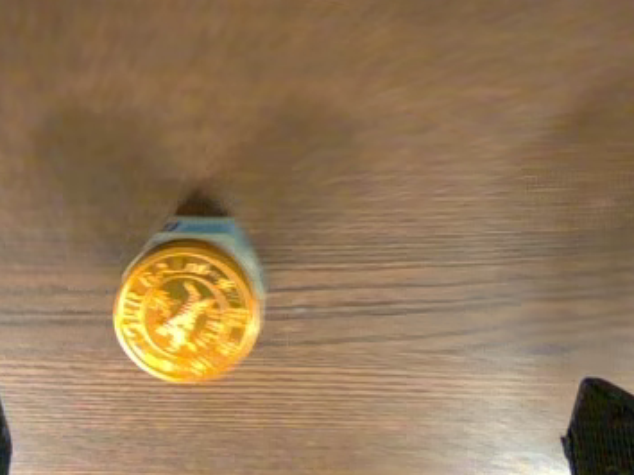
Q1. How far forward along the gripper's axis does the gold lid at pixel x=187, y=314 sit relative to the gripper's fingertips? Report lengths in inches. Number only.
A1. 2.4

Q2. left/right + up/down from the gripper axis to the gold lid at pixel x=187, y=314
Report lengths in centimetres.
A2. left by 2.9, down by 2.5

